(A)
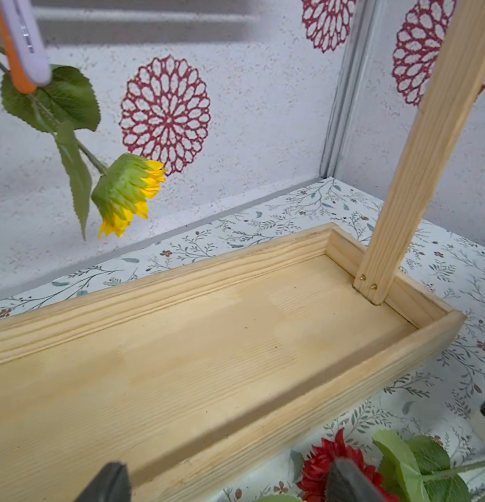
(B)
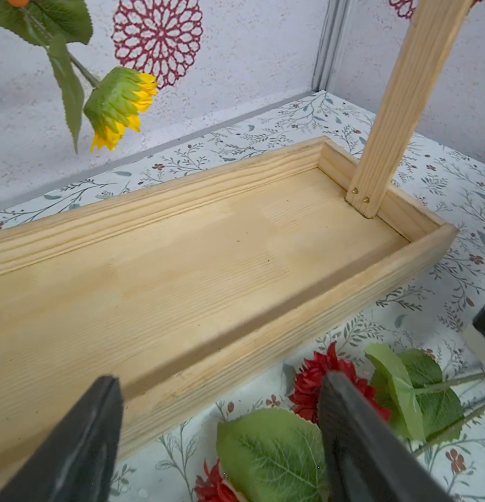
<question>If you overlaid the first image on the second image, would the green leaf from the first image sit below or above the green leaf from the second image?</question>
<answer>Below.</answer>
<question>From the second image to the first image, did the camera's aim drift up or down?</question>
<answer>Up.</answer>
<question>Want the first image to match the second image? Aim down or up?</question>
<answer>Down.</answer>
